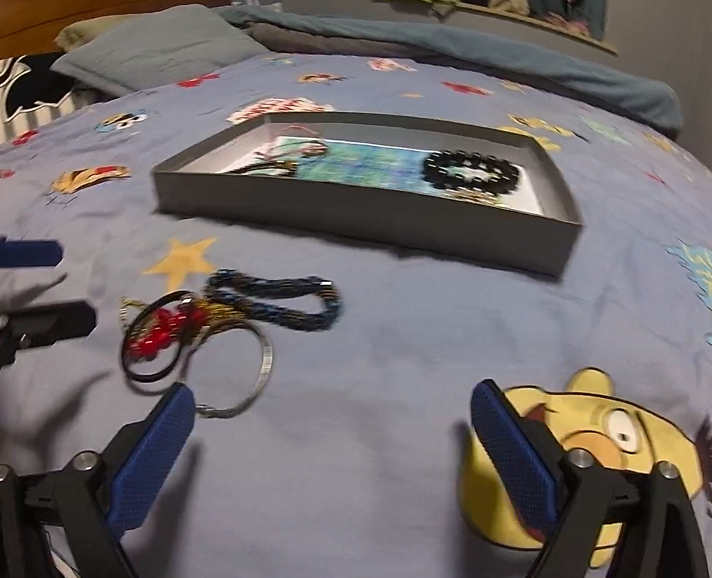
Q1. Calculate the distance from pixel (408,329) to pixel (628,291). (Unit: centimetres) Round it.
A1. Around 16 centimetres.

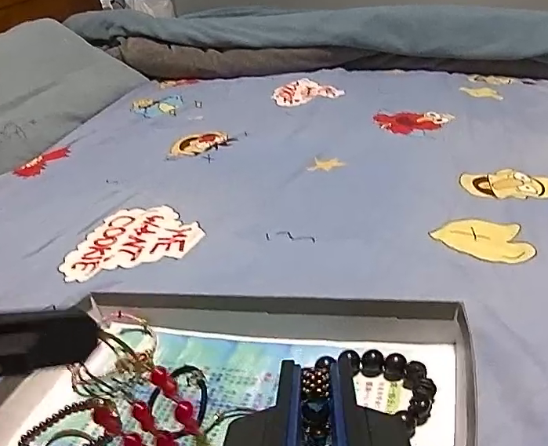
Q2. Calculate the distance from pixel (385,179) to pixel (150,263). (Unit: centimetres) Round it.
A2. Around 29 centimetres.

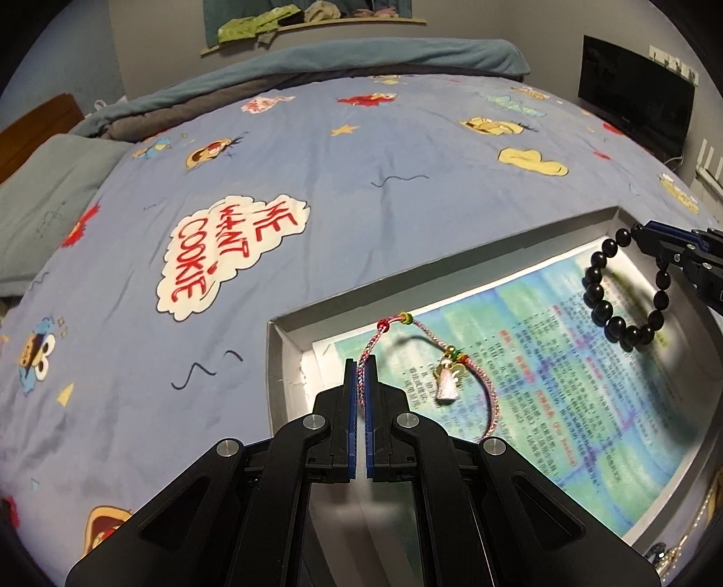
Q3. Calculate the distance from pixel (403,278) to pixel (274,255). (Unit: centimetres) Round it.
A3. Around 11 centimetres.

